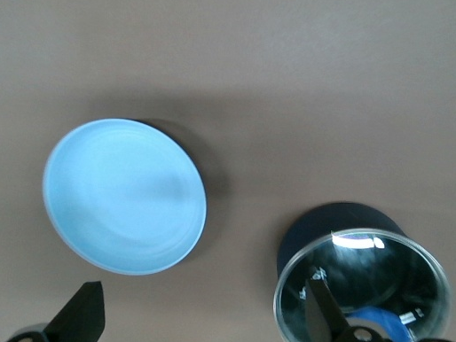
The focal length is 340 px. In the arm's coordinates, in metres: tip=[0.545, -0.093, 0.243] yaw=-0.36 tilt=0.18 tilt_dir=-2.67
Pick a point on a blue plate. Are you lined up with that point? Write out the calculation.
Blue plate: pixel (123, 187)
Going straight down, the gripper lands at: (242, 160)
Error right in the image: about -0.146 m
Error up in the image: about -0.036 m
Image right, in the arm's axes = (cos(yaw), sin(yaw)) = (cos(-0.36), sin(-0.36)) = (0.936, -0.352)
Image up, in the arm's axes = (-sin(yaw), cos(yaw)) = (0.352, 0.936)
Move = error right * image right + error up * image up = -0.146 * (0.936, -0.352) + (-0.036) * (0.352, 0.936) = (-0.149, 0.018) m
Target = tip + move = (0.545, -0.093) + (-0.149, 0.018) = (0.396, -0.075) m
Length of the move = sqrt((-0.149)^2 + 0.018^2) = 0.150 m
Lined up (within 0.02 m)? 0.150 >= 0.02, so no
